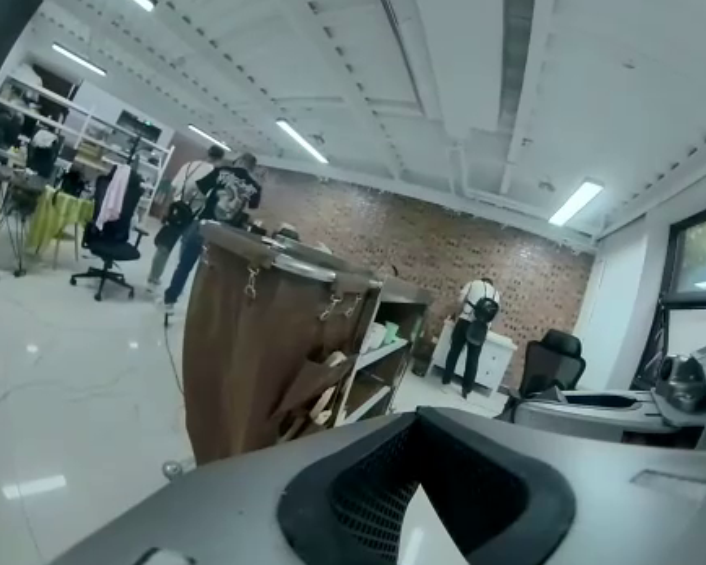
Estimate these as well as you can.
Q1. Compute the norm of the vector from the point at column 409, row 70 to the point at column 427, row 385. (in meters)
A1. 3.07

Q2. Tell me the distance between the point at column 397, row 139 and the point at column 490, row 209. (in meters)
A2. 1.74

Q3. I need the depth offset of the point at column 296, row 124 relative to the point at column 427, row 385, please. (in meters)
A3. 1.18

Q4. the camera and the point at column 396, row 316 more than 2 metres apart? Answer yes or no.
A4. No

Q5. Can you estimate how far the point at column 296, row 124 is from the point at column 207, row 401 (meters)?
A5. 4.37

